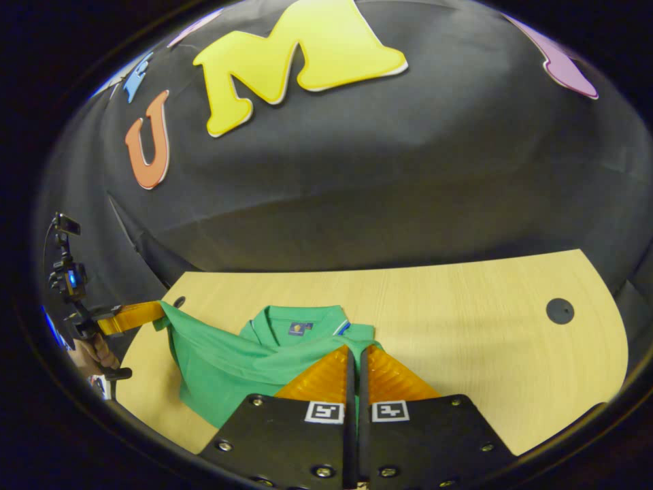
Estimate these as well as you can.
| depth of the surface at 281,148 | 28.8 cm. |
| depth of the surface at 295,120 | 25.5 cm. |
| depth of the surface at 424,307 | 28.2 cm. |
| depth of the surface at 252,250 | 46.2 cm. |
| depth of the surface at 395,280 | 35.2 cm. |
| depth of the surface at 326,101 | 22.7 cm. |
